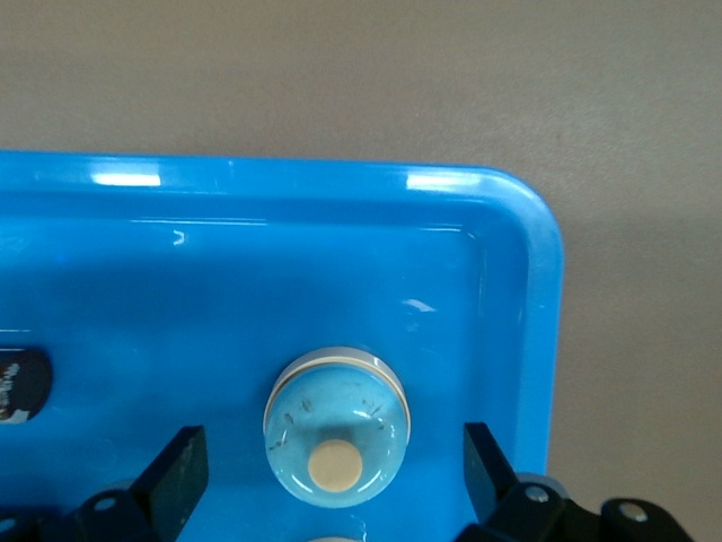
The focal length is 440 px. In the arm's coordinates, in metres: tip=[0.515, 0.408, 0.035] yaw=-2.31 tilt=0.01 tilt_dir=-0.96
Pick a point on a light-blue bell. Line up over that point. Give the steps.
Light-blue bell: at (336, 426)
Spot straight below the gripper: (335, 430)
Gap right in the image ≈ 0.001 m
Gap up in the image ≈ 0.001 m
Image right, in the arm's axes = (cos(yaw), sin(yaw)) = (cos(-2.31), sin(-2.31)) = (-0.674, -0.739)
Image up, in the arm's axes = (-sin(yaw), cos(yaw)) = (0.739, -0.674)
Move = gap right * image right + gap up * image up = 0.001 * (-0.674, -0.739) + 0.001 * (0.739, -0.674) = (0.000, -0.001) m
Target = tip + move = (0.515, 0.408) + (0.000, -0.001) = (0.515, 0.407) m
Length of the move = sqrt(0.000^2 + (-0.001)^2) = 0.001 m
Lined up already (within 0.02 m)? 0.001 < 0.02, so yes
